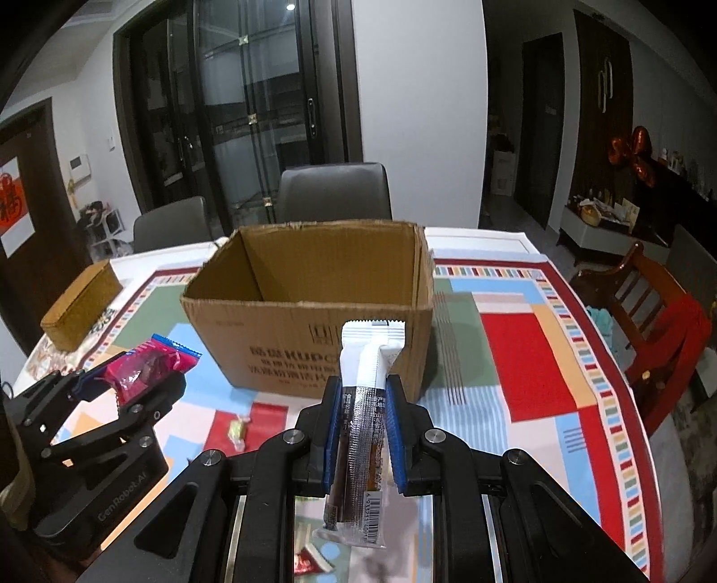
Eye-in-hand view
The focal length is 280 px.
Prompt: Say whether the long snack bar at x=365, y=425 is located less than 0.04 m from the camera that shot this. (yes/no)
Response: no

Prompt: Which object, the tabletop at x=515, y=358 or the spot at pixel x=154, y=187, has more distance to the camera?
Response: spot at pixel x=154, y=187

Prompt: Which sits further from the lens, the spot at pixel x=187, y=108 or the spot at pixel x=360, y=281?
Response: spot at pixel x=187, y=108

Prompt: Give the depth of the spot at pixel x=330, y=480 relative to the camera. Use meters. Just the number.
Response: 0.064

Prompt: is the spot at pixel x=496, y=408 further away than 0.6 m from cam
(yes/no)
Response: no

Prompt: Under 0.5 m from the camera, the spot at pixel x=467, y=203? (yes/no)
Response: no

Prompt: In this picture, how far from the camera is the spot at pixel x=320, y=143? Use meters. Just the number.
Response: 1.216

